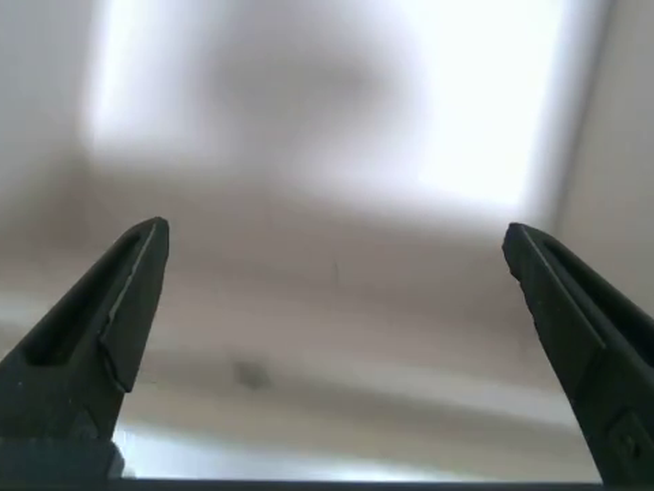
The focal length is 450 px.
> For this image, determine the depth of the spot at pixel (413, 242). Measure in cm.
~32.0 cm.
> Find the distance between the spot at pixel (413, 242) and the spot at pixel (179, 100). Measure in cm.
~19.1 cm.
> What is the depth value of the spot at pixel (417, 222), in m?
~0.319 m.
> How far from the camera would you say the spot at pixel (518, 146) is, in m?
~0.307 m.
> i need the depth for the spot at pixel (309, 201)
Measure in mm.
~318 mm.
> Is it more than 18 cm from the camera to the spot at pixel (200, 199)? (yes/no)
Yes.
